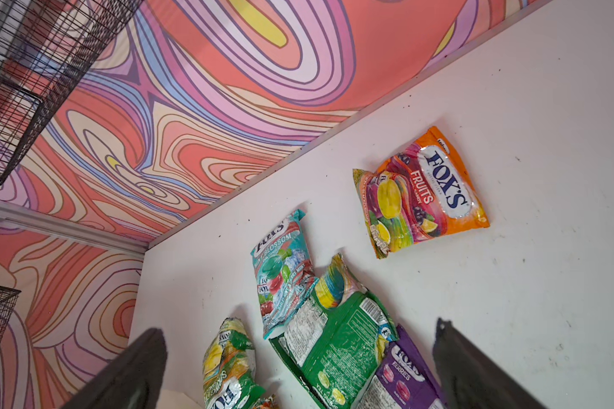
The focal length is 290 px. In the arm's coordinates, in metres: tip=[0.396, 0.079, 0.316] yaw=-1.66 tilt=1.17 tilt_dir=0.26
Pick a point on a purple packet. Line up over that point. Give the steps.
Purple packet: at (401, 407)
Where the gripper would land: (476, 365)
Error right in the picture ≈ -0.074 m
Error up in the picture ≈ -0.033 m
Picture right, in the arm's axes = (cos(yaw), sin(yaw)) = (cos(-1.66), sin(-1.66)) = (-0.089, -0.996)
Picture up, in the arm's axes = (-sin(yaw), cos(yaw)) = (0.996, -0.089)
Move = error right × picture right + error up × picture up = -0.074 × (-0.089, -0.996) + (-0.033) × (0.996, -0.089) = (-0.026, 0.077) m
Target = tip + move = (0.396, 0.079) + (-0.026, 0.077) = (0.370, 0.156) m
Length of the move = √((-0.026)² + 0.077²) = 0.081 m
Already lined up (within 0.02 m)? 0.081 ≥ 0.02, so no
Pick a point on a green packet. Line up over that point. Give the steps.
Green packet: at (330, 346)
Where the gripper would land: (476, 365)
Error right in the picture ≈ -0.153 m
Error up in the picture ≈ 0.022 m
Picture right, in the arm's axes = (cos(yaw), sin(yaw)) = (cos(-1.66), sin(-1.66)) = (-0.089, -0.996)
Picture up, in the arm's axes = (-sin(yaw), cos(yaw)) = (0.996, -0.089)
Move = error right × picture right + error up × picture up = -0.153 × (-0.089, -0.996) + 0.022 × (0.996, -0.089) = (0.036, 0.150) m
Target = tip + move = (0.396, 0.079) + (0.036, 0.150) = (0.432, 0.229) m
Length of the move = √(0.036² + 0.150²) = 0.154 m
Already lined up (within 0.02 m)? 0.154 ≥ 0.02, so no
